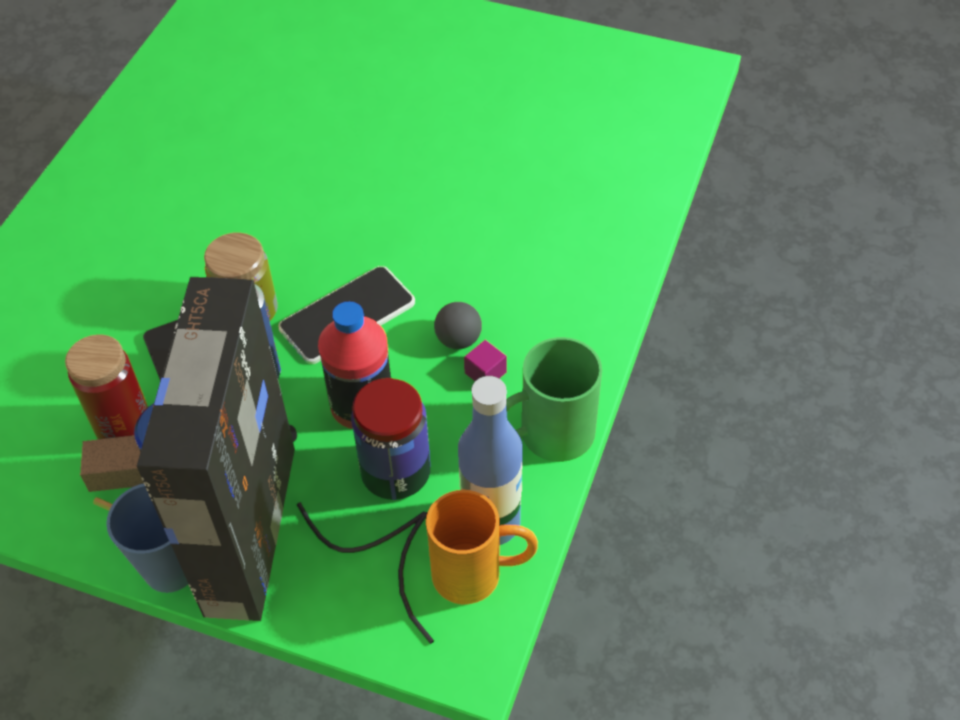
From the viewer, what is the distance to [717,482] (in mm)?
2092

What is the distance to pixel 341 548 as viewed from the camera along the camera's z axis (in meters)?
1.27

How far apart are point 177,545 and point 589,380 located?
454mm

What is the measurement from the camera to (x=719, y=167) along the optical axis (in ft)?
8.28

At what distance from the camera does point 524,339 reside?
1430 mm

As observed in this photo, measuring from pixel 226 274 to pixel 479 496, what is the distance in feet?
1.28

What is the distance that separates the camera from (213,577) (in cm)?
116.0

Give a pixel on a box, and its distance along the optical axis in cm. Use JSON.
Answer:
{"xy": [110, 464], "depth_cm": 129.8}

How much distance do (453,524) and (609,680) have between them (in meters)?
0.76

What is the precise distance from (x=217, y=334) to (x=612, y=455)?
1.15 meters

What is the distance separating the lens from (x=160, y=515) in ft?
3.52

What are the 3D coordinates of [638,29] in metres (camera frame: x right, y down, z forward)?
(0.347, -0.724, 2.777)

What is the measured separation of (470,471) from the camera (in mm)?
1171

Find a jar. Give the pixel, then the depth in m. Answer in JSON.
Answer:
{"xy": [105, 386], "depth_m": 1.264}

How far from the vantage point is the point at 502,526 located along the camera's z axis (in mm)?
1186

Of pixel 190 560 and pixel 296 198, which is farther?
pixel 296 198

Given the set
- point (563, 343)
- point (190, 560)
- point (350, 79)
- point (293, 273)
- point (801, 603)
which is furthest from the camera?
point (801, 603)

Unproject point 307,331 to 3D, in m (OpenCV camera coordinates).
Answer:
(-0.195, -0.032, 1.431)

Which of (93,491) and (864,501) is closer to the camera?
(93,491)
